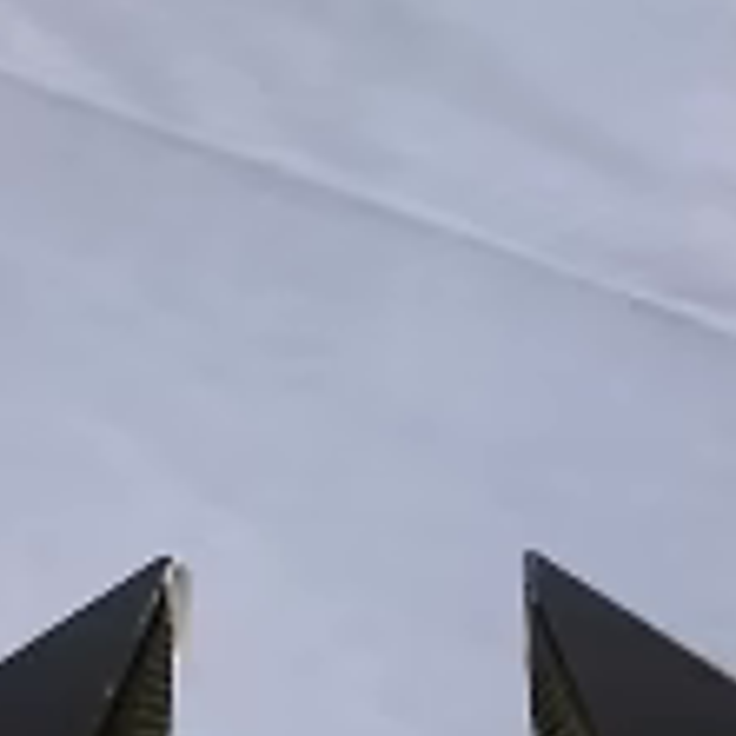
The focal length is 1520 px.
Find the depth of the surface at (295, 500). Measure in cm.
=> 32.7
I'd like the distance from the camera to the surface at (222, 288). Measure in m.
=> 0.314
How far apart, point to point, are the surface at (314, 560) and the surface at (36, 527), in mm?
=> 66
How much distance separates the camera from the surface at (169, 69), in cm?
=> 30.5
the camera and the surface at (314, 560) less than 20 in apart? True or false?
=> true
